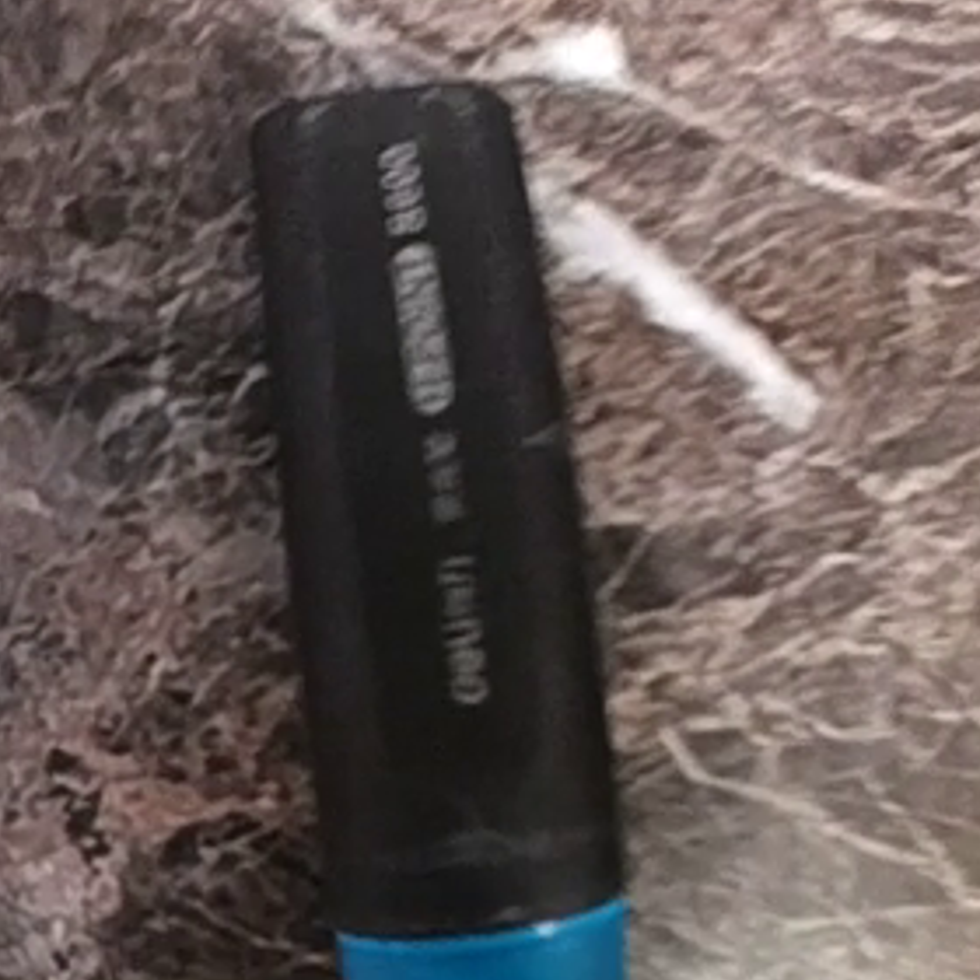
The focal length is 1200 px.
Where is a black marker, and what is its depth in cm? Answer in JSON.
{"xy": [442, 663], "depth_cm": 9.9}
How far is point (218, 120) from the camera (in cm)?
10.5
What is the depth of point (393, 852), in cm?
10.2
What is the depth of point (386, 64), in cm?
10.5
